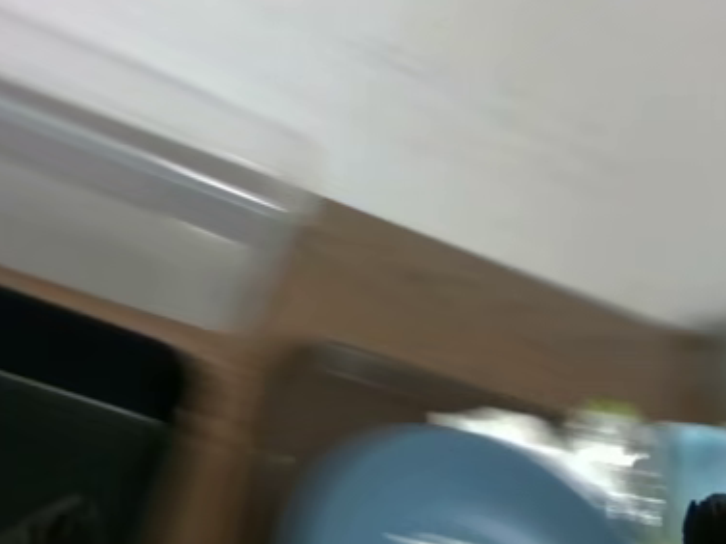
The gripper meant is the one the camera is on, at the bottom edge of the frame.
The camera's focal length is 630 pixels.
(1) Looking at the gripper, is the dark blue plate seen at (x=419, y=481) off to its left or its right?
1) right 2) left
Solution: 1
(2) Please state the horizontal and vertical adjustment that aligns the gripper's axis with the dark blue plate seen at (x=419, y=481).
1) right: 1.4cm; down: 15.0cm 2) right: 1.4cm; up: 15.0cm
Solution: 1
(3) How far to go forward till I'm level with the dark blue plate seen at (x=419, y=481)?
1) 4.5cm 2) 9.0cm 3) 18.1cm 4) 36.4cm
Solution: 3
